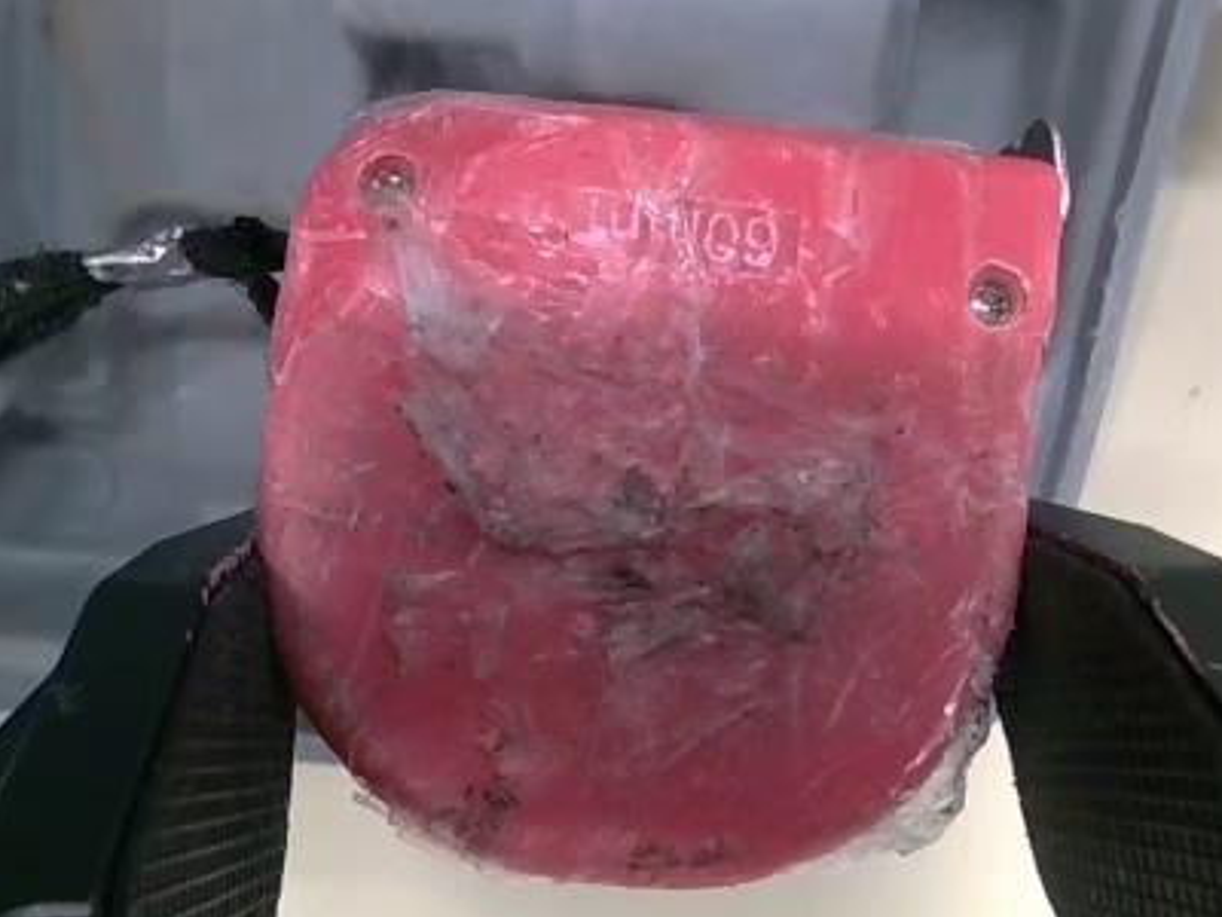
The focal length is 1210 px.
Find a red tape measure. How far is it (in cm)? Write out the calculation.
Location: (640, 530)
Opposite edges: (597, 880), (688, 118)
Apparent size = sqrt((688 - 597)**2 + (880 - 118)**2) = 767 px
True size ~ 5.5 cm
Depth = focal length * true size / apparent size = 1210 * 5.5 / 767 = 8.7 cm
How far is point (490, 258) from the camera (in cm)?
8.6
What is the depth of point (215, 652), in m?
0.077
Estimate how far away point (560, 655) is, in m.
0.084
